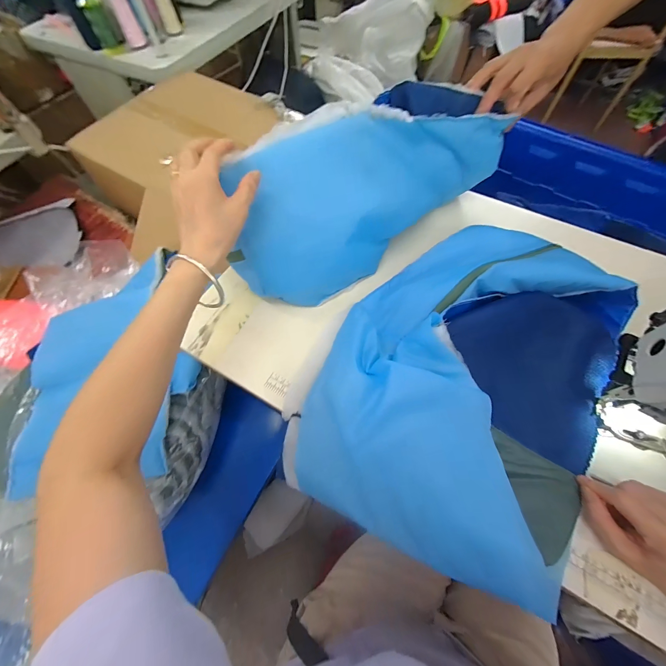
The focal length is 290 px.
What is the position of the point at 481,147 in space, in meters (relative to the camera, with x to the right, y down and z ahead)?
(0.234, -0.293, 0.458)

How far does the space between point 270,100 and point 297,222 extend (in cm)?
54.6

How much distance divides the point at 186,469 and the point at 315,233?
1.487 ft

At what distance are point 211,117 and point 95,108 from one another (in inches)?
27.13

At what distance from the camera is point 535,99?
1.448 ft

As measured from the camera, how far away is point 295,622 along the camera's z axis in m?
0.438

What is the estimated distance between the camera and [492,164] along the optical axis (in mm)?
487

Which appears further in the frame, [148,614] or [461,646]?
[461,646]

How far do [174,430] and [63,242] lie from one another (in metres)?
0.589

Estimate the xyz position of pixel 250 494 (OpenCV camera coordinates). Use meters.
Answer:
(-0.161, 0.315, 0.564)

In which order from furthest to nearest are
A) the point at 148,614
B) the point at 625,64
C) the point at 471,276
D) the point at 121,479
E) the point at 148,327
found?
the point at 625,64 > the point at 471,276 > the point at 148,327 > the point at 121,479 > the point at 148,614

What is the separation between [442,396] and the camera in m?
0.326

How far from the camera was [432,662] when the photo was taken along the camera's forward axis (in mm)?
355

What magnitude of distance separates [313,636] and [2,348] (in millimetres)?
702

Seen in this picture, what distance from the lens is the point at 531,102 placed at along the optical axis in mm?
444

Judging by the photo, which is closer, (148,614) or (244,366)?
(148,614)

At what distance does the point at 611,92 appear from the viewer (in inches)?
60.93

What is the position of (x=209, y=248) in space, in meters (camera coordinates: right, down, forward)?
(-0.127, -0.087, 0.299)

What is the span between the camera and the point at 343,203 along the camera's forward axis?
0.380 meters

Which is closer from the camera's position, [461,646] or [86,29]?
[461,646]

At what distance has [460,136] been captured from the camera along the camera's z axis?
0.432 m

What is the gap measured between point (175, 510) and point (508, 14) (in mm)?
1962

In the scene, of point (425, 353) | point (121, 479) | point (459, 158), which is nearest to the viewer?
point (121, 479)
